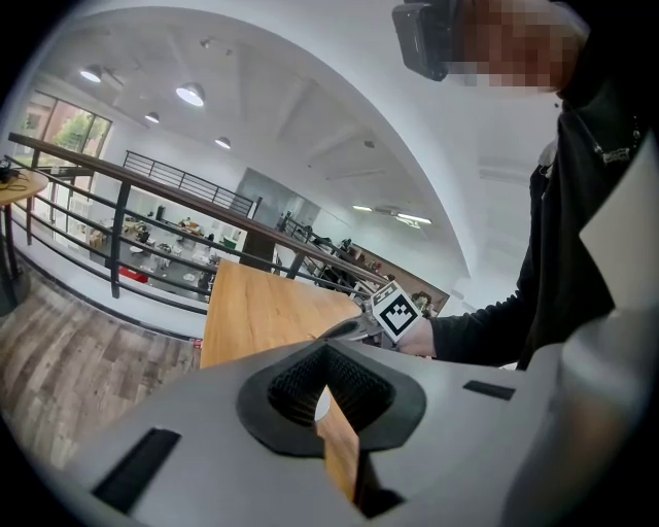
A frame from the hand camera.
1. Which of point (322, 269) or point (265, 303) is the shorter distance from the camera? Tell me briefly.
Point (265, 303) is in front.
2. Could you work out the distance between point (266, 152) and point (236, 167)? Tell me briefly.
Roughly 1.08m.
3. Compute the depth of point (266, 152) in camera coordinates. Tell me briefly.
It's about 4.26m away.
4. I'm trying to figure out if point (397, 166) or point (236, 167) is closer to the camera. Which? Tell me briefly.
Point (397, 166) is in front.
